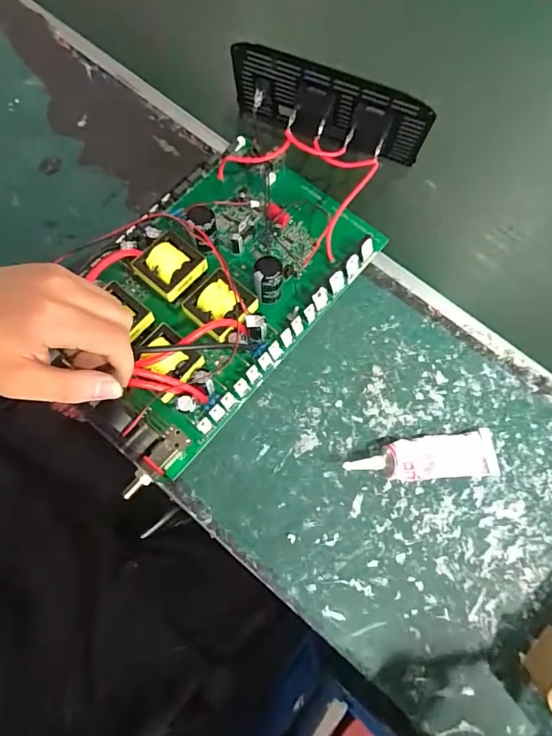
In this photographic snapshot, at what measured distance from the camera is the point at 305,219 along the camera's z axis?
422 millimetres

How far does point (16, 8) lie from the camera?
0.507 metres

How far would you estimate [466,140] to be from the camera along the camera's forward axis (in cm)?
78.5

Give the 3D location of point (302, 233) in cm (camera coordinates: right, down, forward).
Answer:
(2.5, -12.8, 41.7)

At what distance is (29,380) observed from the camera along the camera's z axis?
261mm

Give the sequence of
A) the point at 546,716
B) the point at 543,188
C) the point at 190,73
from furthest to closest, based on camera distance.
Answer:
the point at 190,73 > the point at 543,188 > the point at 546,716

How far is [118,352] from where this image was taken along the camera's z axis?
284 millimetres

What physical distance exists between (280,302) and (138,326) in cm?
12.4

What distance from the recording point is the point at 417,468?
0.356 meters

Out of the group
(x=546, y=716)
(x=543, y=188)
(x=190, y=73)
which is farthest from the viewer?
(x=190, y=73)

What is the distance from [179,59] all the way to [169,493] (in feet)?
5.306

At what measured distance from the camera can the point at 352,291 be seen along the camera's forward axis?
404 mm

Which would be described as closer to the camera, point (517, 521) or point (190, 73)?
point (517, 521)

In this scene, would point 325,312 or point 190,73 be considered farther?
point 190,73

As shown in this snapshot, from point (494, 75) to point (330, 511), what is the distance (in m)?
0.727

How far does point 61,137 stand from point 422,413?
1.480 feet

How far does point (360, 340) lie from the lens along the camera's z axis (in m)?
0.393

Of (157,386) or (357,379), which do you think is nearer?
(157,386)

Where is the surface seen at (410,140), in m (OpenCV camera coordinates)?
(0.127, -0.215, 0.414)

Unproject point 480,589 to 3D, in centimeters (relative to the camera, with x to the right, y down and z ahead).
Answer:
(15.8, 17.2, 34.0)

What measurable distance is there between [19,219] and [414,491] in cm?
44.1

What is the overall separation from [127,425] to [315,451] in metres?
0.152

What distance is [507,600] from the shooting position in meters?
0.338
